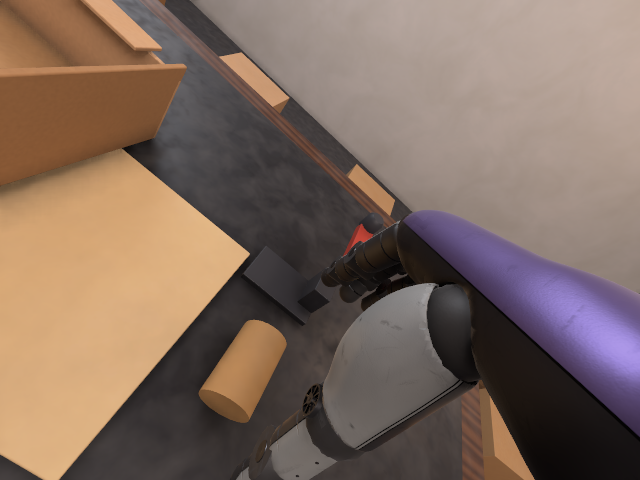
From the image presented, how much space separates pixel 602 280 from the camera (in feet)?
0.31

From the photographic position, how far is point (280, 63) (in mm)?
2302

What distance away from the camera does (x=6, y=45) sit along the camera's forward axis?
1.254 feet

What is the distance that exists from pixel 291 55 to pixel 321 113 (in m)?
0.46

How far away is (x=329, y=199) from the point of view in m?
0.67

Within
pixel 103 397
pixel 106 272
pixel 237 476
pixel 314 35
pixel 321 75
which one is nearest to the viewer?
pixel 237 476

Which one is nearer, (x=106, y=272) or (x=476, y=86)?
(x=106, y=272)

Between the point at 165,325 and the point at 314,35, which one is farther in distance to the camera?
the point at 314,35

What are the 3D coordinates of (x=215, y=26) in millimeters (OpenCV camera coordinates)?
(-801, -1637, 2288)

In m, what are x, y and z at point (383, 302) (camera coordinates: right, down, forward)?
(0.029, 0.029, 0.137)

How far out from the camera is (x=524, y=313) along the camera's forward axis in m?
0.09

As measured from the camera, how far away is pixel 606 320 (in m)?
0.08

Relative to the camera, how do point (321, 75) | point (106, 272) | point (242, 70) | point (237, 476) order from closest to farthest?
point (237, 476) < point (106, 272) < point (242, 70) < point (321, 75)

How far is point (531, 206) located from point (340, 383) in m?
2.69

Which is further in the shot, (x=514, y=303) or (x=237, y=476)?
(x=237, y=476)

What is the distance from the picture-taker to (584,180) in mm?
2060

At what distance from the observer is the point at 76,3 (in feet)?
1.28

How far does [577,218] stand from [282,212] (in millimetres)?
2584

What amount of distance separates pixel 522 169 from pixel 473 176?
315 mm

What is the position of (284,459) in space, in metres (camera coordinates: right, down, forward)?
(-0.019, 0.120, 0.163)

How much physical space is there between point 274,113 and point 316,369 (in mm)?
580

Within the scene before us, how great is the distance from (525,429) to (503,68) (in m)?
2.37

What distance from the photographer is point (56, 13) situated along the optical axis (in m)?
0.41
